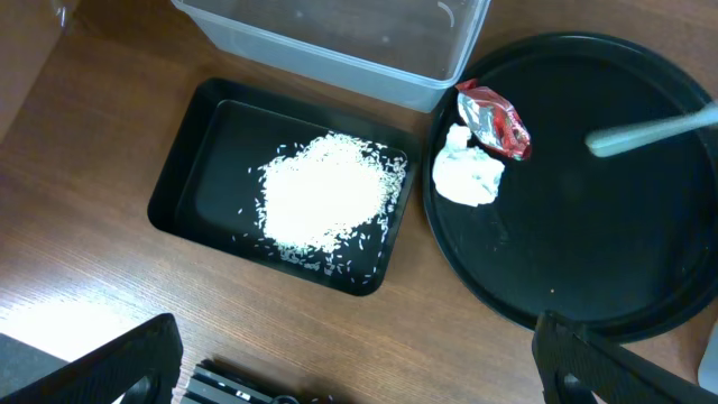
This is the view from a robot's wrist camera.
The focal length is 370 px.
A grasp on the red wrapper requires a jaw opening of about 1.9 in.
End to end, the shallow black tray at (242, 119) spans about 10.8 in.
In this image, the depth of the red wrapper is roughly 16.0 in.
The vector from the red wrapper at (489, 113) to the white napkin at (467, 173) has a length of 2.8 in.
The true width of the shallow black tray at (242, 119) is 7.6 in.
The real-world length of the red wrapper comes to approximately 4.4 in.
